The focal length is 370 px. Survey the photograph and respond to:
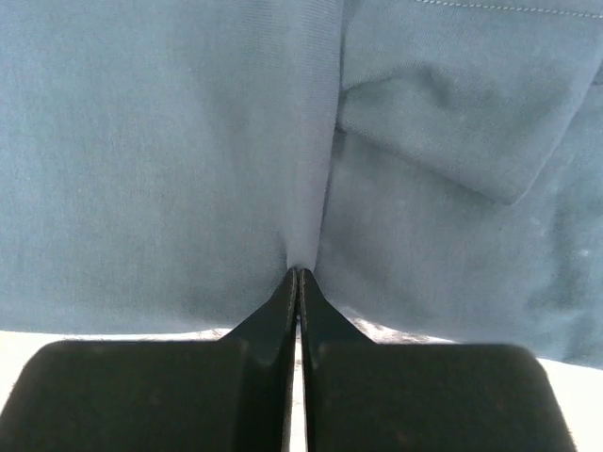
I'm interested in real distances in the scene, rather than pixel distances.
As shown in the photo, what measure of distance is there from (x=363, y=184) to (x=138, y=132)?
8.5cm

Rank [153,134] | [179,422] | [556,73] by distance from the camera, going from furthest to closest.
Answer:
[153,134] > [556,73] > [179,422]

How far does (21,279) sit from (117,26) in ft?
0.34

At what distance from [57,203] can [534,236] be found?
0.18 m

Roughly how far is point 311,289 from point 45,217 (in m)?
0.11

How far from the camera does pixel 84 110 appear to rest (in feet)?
0.43

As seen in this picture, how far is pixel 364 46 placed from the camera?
123 mm

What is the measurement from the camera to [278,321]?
0.09 metres

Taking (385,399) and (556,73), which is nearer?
(385,399)

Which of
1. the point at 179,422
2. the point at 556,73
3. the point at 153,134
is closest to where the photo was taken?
the point at 179,422

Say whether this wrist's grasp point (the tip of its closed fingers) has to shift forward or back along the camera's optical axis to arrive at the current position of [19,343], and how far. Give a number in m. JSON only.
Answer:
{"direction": "forward", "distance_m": 0.019}

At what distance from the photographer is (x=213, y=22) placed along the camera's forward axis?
124 mm

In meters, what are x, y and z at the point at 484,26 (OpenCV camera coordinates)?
(0.058, -0.064, 0.115)

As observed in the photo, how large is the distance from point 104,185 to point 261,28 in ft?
0.27

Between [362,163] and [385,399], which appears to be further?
[362,163]

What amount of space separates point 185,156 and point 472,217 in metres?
0.11

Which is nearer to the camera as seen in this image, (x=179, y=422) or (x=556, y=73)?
(x=179, y=422)

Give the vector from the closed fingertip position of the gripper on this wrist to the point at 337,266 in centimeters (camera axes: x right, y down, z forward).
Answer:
(1.6, -0.5, 0.0)

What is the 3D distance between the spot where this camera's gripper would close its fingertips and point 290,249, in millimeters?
12

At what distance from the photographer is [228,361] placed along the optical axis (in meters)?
0.03

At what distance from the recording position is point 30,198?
13.9 cm

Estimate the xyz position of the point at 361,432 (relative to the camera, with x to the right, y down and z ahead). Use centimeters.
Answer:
(0.5, 1.6, 2.9)

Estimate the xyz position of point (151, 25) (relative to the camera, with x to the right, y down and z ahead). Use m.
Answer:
(-0.050, -0.068, 0.122)

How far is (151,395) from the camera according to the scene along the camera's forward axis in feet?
0.10

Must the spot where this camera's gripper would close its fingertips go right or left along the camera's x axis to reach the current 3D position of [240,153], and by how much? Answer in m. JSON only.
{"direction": "left", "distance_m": 0.021}

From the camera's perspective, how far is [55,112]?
132mm

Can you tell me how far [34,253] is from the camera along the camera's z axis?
0.14m
